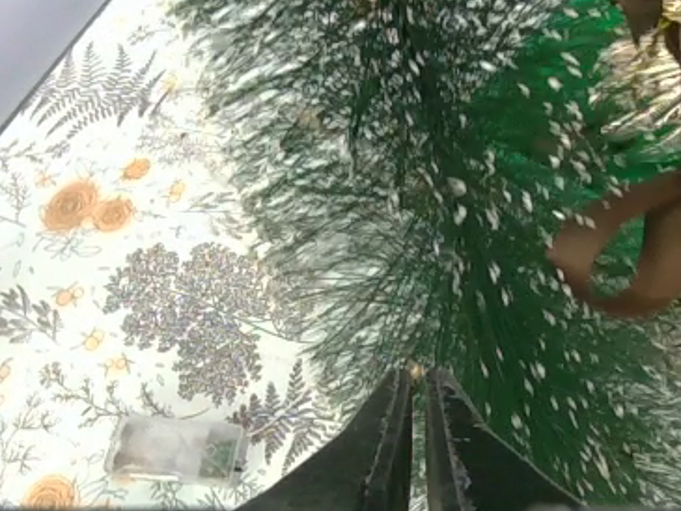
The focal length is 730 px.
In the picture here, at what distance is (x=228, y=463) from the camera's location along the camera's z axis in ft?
1.308

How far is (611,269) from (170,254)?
1.288ft

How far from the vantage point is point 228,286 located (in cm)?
47.0

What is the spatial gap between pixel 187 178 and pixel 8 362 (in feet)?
0.558

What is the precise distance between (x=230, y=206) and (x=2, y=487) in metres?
0.222

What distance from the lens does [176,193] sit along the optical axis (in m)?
0.527

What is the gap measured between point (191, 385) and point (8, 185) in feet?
0.849

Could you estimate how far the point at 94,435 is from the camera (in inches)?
17.72

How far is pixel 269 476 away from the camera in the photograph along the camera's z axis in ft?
0.295

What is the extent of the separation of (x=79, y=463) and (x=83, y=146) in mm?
254

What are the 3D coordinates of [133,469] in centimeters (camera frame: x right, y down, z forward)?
(-11.8, 12.3, 42.8)

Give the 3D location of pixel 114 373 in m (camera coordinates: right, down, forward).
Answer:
(-0.139, 0.074, 0.468)

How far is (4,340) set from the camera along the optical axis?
51.5 centimetres

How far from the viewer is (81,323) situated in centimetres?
49.8

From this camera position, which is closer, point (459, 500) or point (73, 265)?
point (459, 500)

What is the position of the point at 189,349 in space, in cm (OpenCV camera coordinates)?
(-9.1, 5.8, 45.7)

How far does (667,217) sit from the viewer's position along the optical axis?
0.437 feet

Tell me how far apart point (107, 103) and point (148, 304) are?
20.0 cm

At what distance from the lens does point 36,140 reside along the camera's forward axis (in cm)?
61.0
